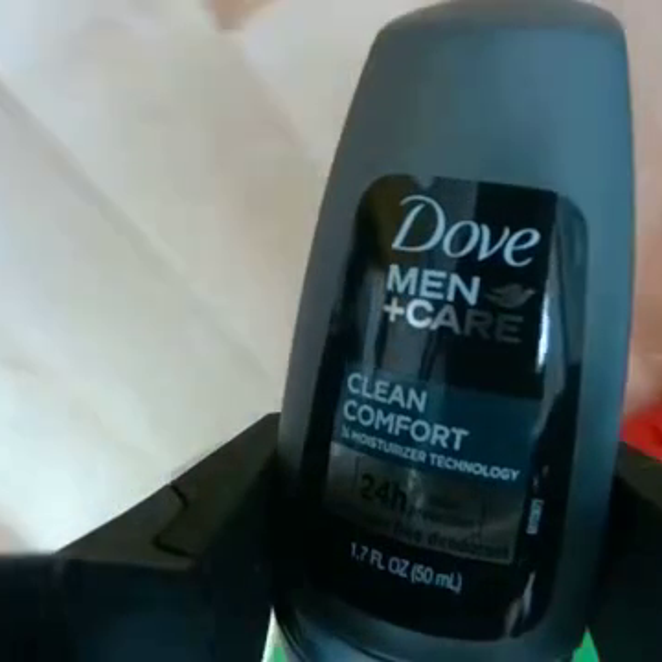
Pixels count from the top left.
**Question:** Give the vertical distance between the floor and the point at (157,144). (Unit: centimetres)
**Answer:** 0.0

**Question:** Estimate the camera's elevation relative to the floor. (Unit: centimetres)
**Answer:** 13.3

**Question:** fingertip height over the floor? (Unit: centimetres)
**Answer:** 4.9

